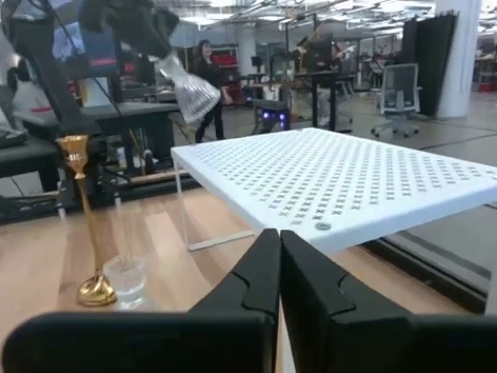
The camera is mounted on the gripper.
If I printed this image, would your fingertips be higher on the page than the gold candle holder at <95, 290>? Yes
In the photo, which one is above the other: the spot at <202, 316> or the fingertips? The fingertips
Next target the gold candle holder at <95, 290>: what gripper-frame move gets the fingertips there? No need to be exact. Left by 19 cm, down by 20 cm and forward by 24 cm
